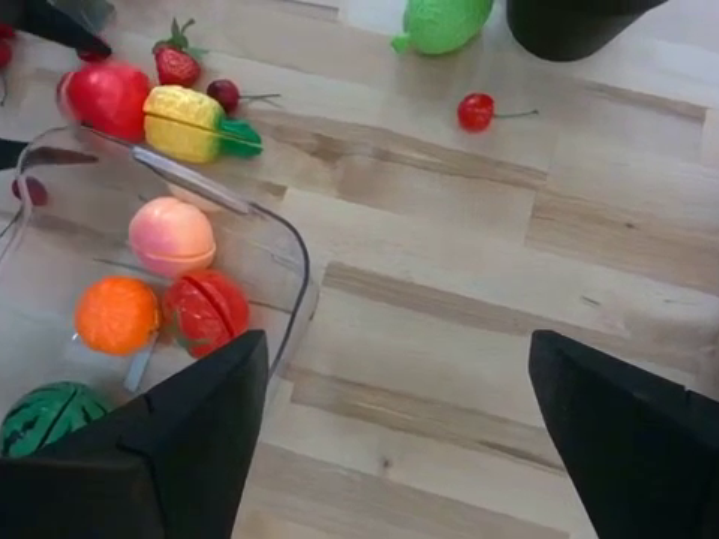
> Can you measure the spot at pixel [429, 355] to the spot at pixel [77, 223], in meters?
It's about 0.273m.
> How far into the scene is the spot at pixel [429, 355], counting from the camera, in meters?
0.331m or so.
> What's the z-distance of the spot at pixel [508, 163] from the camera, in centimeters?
That's 34.5cm.
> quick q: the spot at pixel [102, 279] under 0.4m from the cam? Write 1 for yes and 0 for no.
1
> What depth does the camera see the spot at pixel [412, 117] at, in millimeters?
Looks like 354mm.
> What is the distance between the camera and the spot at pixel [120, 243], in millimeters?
The camera is 355mm from the spot at pixel [120, 243].
